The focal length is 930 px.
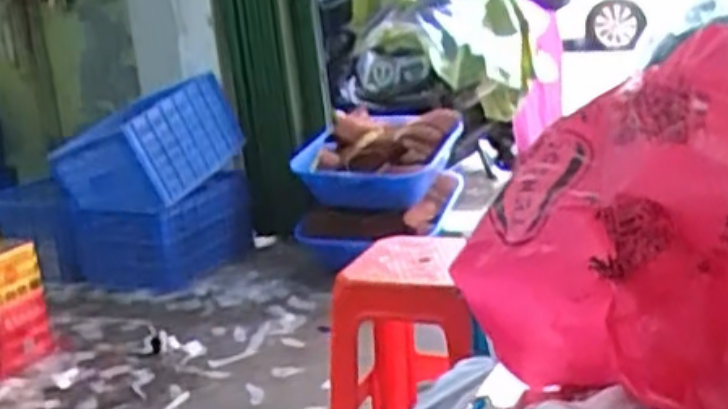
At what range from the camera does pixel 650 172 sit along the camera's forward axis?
0.585 metres

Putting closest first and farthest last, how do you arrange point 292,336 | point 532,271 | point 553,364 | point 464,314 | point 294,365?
point 532,271, point 553,364, point 464,314, point 294,365, point 292,336

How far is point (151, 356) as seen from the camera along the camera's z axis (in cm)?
283.7

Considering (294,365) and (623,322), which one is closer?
(623,322)

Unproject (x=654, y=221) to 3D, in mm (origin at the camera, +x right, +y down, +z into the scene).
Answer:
(188, 11, 598)

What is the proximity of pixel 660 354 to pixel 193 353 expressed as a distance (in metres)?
2.354

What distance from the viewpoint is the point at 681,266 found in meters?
0.619

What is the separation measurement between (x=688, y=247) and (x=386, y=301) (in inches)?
46.83

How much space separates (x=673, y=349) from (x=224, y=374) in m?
2.136

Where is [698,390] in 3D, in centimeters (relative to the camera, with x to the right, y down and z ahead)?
(23.8, 13.2, 65.6)

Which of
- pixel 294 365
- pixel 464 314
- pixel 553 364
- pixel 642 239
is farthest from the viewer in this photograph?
pixel 294 365

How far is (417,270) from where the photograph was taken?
1.883m

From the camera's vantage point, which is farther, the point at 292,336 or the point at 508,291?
the point at 292,336

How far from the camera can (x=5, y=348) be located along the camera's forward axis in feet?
8.955

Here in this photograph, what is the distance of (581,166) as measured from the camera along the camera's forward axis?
2.194 feet

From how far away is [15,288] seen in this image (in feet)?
8.981

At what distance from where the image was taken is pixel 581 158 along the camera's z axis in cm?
67.4

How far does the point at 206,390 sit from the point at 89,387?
1.332ft

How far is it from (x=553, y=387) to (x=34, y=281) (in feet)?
7.590

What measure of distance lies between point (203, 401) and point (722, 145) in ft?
6.863

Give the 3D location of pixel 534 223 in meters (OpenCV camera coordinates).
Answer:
(0.123, 0.014, 0.672)

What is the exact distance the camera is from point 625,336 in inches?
29.08
